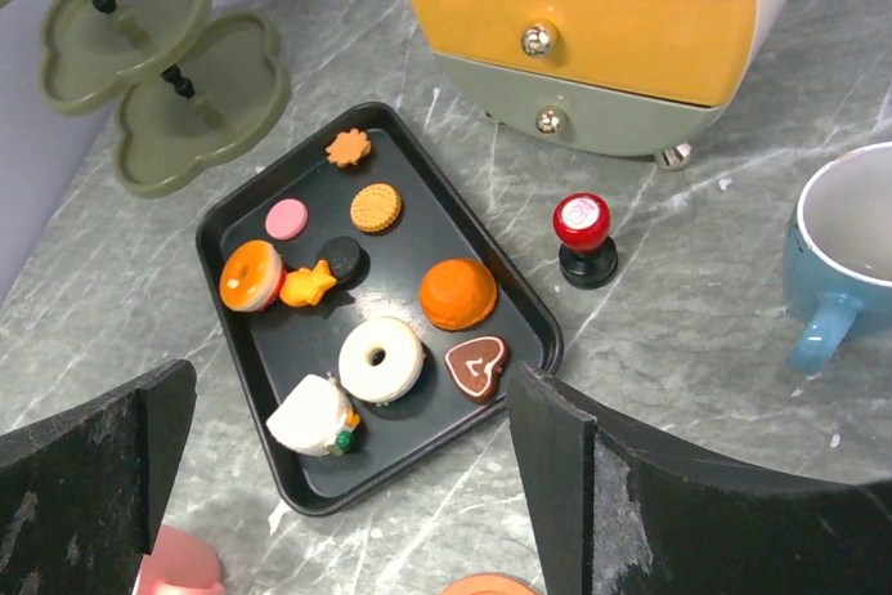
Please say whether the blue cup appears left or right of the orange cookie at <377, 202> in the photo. right
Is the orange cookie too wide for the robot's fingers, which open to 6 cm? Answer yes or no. no
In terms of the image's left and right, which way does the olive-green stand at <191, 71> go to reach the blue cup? right
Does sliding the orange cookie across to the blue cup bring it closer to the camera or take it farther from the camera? closer
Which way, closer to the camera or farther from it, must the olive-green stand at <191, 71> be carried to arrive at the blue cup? closer
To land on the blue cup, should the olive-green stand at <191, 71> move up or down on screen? down
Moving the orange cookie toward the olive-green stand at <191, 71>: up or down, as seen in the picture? up
